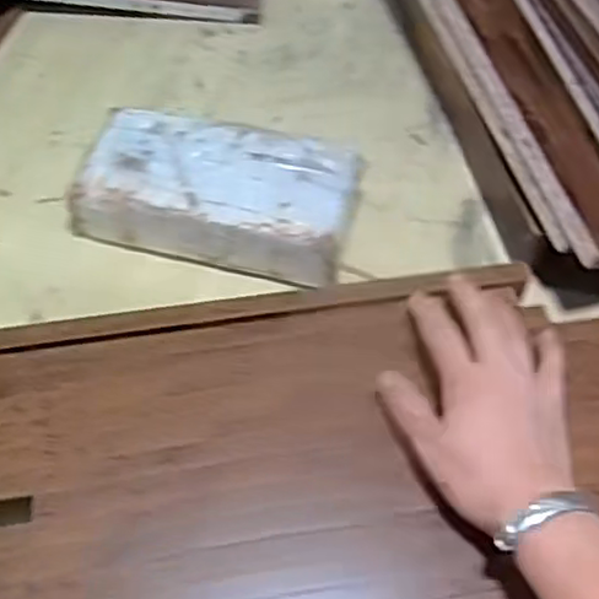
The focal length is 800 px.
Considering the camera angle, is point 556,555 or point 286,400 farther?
point 286,400

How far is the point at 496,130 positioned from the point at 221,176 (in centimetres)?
21.5

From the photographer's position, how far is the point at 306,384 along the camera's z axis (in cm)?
50.5

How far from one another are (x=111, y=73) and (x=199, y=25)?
106mm

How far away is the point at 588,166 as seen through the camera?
591 millimetres

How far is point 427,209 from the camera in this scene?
26.36 inches

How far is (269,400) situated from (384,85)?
1.242ft

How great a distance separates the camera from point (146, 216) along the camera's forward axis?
58.8 cm

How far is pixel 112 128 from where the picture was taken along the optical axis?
0.624 meters

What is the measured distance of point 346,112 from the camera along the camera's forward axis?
0.734 metres

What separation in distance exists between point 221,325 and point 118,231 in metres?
0.131

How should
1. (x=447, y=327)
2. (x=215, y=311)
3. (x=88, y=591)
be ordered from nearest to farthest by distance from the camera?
1. (x=88, y=591)
2. (x=447, y=327)
3. (x=215, y=311)

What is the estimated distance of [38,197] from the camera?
661 mm

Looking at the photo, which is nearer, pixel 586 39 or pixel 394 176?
pixel 586 39

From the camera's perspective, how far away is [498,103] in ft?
2.006

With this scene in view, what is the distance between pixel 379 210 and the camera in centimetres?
66.7

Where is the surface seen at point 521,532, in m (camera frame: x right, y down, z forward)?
(0.110, 0.115, 0.405)

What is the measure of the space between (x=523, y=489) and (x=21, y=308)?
376 mm

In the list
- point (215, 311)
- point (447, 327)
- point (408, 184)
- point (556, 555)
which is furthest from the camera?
point (408, 184)

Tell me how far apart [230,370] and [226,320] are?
0.130 feet

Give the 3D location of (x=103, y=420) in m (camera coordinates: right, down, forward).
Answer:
(-0.116, 0.071, 0.484)

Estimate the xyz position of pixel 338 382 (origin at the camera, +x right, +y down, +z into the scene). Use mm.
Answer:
(24, 52, 507)

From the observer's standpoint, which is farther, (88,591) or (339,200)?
(339,200)
